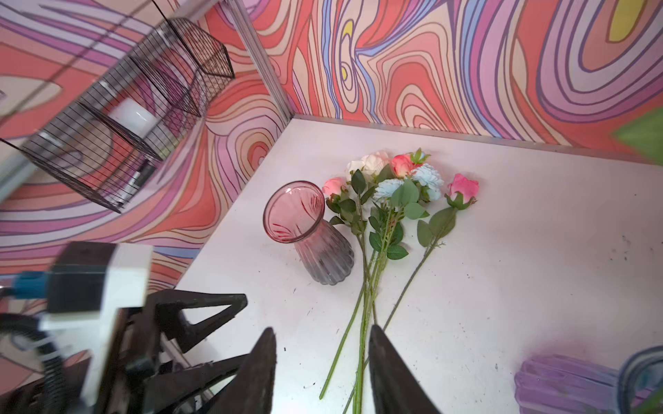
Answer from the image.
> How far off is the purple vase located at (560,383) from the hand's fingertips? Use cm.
33.5
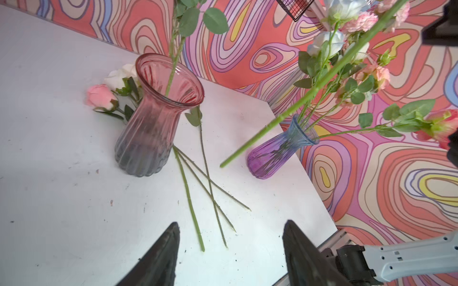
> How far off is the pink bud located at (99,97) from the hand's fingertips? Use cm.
40.6
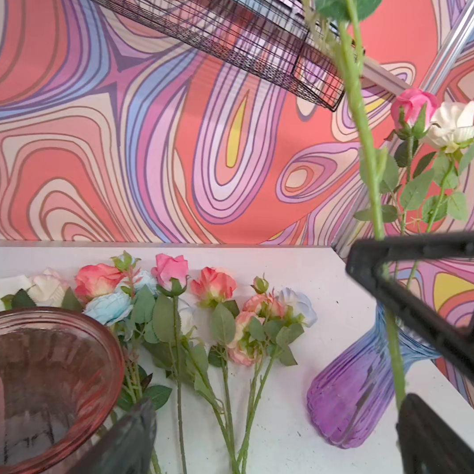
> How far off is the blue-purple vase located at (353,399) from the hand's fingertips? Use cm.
35.8
